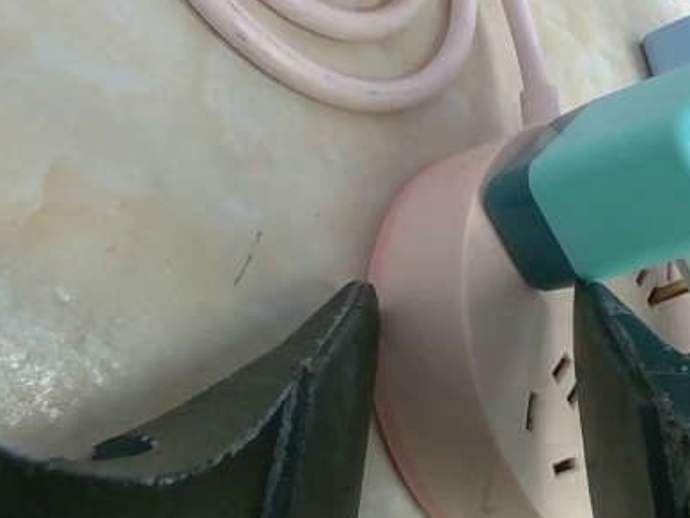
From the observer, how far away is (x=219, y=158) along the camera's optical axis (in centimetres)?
15.1

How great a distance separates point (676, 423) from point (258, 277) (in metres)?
0.09

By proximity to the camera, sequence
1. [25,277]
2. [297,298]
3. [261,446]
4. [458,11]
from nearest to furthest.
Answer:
1. [261,446]
2. [25,277]
3. [297,298]
4. [458,11]

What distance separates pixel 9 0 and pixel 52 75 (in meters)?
0.01

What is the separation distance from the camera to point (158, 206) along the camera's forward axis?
141 mm

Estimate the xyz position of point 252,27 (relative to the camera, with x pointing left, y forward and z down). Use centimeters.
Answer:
(1.8, 15.9, -4.8)

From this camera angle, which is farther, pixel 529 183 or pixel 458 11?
pixel 458 11

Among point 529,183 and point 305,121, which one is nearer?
point 529,183

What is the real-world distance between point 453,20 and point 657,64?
11.8cm

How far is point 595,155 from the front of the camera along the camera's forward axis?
126 mm

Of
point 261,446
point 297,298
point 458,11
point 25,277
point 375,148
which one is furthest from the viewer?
point 458,11

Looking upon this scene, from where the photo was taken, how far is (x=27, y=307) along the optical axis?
123mm

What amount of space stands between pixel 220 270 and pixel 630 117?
79 mm

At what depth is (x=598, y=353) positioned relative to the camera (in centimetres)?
11.2

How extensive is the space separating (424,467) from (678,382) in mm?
70

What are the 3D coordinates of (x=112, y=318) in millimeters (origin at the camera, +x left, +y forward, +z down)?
(36, 131, 9)

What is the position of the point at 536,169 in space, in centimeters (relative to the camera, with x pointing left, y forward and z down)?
(-3.5, 13.5, -1.6)

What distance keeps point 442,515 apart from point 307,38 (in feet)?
0.35

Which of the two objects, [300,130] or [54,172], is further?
[300,130]

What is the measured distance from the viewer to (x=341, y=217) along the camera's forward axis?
167 millimetres

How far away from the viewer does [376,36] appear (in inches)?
7.24

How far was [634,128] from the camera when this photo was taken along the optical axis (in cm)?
12.2

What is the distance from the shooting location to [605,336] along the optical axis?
0.11 m
